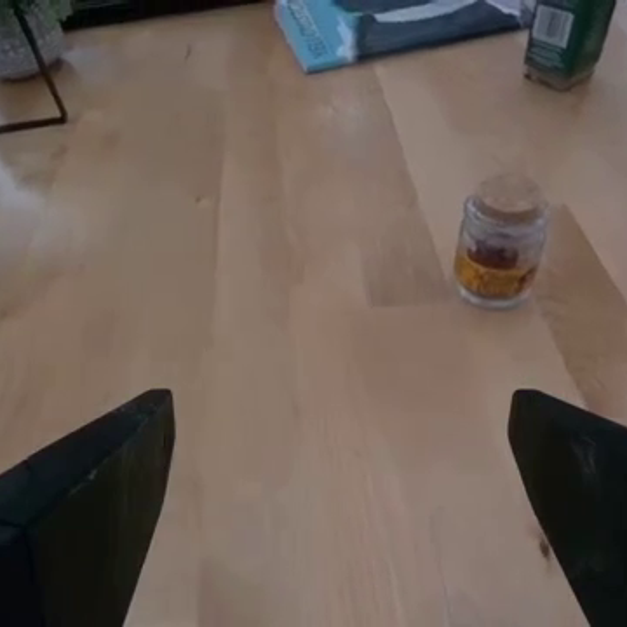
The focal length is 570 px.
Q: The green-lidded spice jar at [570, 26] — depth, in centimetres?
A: about 39.6 centimetres
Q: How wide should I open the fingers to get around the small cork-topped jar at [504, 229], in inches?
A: about 1.5 inches
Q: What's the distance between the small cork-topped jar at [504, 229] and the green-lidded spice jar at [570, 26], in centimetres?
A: about 23.9 centimetres
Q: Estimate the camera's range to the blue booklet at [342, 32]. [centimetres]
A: about 51.4 centimetres
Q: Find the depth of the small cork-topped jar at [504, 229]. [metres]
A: about 0.256 metres
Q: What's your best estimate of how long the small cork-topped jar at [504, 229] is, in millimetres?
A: about 65 millimetres
